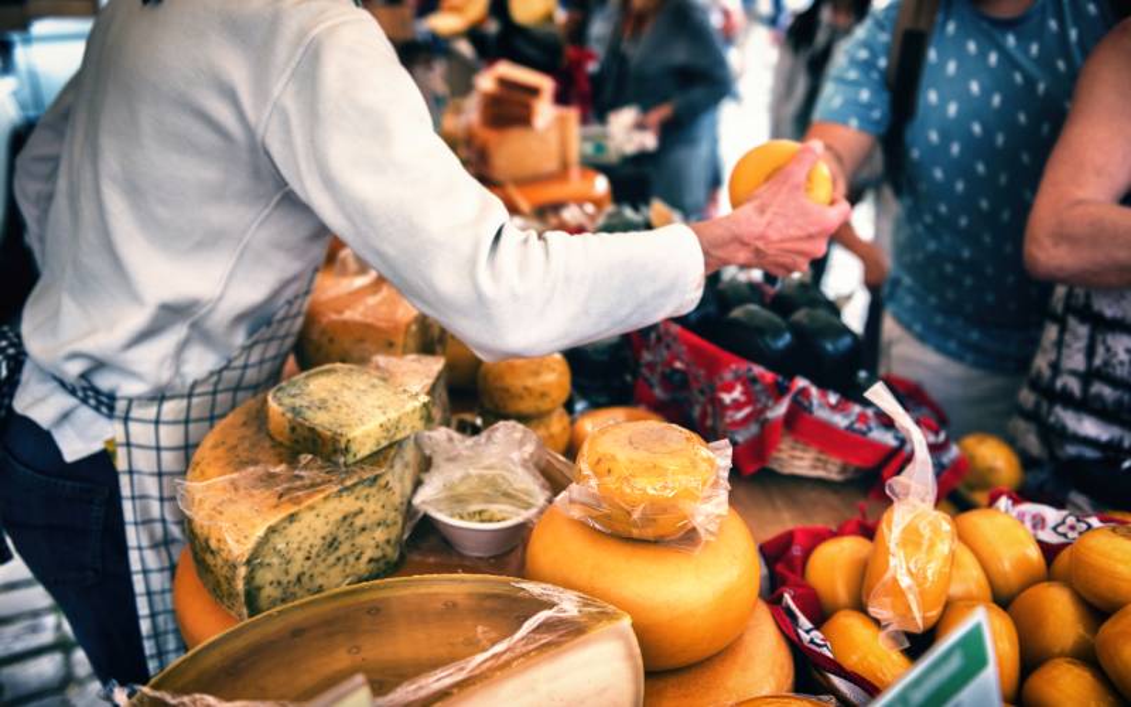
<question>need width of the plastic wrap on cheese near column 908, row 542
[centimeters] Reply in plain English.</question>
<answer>I'd say 8.3 cm.</answer>
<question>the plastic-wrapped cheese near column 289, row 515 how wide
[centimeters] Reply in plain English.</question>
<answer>I'd put it at 22.1 cm.</answer>
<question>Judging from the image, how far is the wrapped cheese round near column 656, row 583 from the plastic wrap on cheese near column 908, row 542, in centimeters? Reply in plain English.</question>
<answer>Straight line: 26.8 cm.</answer>
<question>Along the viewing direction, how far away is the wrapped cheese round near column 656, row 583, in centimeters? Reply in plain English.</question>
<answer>That's 110.3 cm.</answer>
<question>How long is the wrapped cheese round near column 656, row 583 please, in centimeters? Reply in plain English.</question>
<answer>Somewhere around 22.8 cm.</answer>
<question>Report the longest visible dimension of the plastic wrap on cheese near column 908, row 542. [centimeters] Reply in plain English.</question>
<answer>Around 26.3 cm, longest side.</answer>
